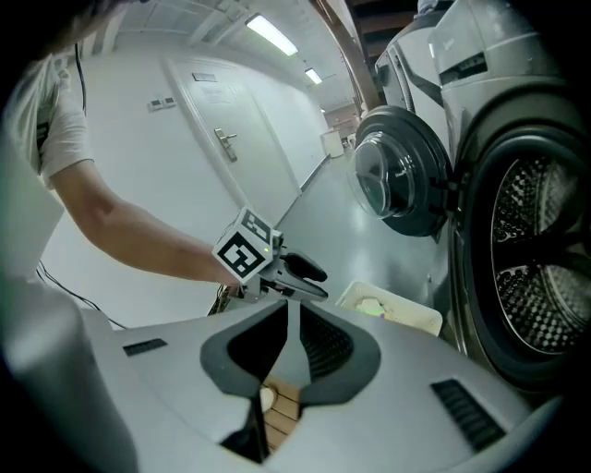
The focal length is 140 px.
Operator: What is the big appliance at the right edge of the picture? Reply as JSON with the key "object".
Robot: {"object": "washing machine"}
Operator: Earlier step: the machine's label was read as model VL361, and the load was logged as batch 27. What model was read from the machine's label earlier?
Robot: The model read from the label was VL361.
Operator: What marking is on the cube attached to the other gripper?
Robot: It has black-and-white square marker patterns on its faces.
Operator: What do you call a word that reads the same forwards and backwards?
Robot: A palindrome
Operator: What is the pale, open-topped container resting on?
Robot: The floor
Operator: Estimate the distance from the camera to the basket at (407, 313). Tell me briefly.
Robot: 1.3 ft, roughly.
